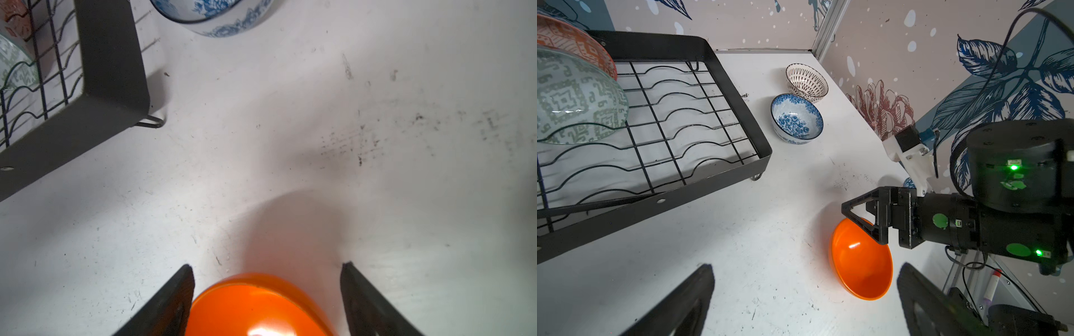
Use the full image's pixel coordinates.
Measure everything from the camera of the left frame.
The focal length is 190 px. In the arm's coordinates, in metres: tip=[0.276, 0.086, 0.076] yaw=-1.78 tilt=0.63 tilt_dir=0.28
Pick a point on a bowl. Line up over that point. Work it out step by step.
Bowl: at (255, 307)
Where the gripper would land: (291, 236)
Offset right in the image ≈ -0.027 m
Offset up in the image ≈ -0.052 m
Image right, in the arm's axes = (cos(yaw), sin(yaw)) = (cos(-1.78), sin(-1.78)) = (-0.208, -0.978)
Image up, in the arm's axes = (-sin(yaw), cos(yaw)) = (0.978, -0.208)
Move = offset right × image right + offset up × image up = -0.027 × (-0.208, -0.978) + (-0.052) × (0.978, -0.208) = (-0.045, 0.037) m
New position = tip + move = (0.276, 0.086) + (-0.045, 0.037) = (0.231, 0.123) m
Length of the move = √((-0.045)² + 0.037²) = 0.058 m
Lined up to begin with (within 0.02 m)? 0.058 ≥ 0.02, so no
